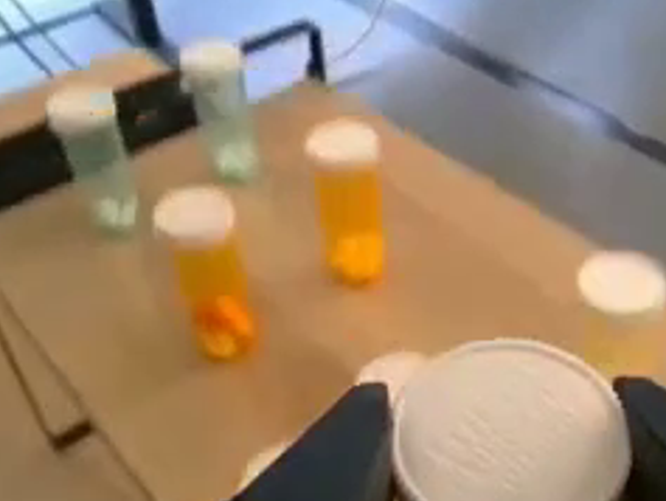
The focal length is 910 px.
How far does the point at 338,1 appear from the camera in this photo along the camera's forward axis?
3.002m

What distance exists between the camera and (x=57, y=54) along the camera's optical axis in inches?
113.33

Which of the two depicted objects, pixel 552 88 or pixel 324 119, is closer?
pixel 324 119

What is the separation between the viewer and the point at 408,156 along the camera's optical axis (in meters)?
0.437

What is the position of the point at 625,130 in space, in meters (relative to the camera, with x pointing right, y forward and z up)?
(0.738, 2.228, 0.300)

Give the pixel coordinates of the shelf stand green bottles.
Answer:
[155, 133]

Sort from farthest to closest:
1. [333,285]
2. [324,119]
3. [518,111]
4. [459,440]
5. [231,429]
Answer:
[518,111] → [324,119] → [333,285] → [231,429] → [459,440]

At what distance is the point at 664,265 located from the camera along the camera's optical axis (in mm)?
1822

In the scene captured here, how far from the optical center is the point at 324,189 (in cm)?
34.1

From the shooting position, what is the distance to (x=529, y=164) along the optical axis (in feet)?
7.103

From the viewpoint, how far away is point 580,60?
2.536 meters

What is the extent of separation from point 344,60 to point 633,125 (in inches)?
34.60

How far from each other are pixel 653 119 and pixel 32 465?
6.745 feet

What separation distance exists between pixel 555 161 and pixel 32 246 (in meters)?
1.888

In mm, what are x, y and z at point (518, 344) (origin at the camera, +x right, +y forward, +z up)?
(22, 104, -11)

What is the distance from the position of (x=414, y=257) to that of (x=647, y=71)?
7.521 ft

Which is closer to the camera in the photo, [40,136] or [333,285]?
[333,285]

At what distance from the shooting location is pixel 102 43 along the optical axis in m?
2.897
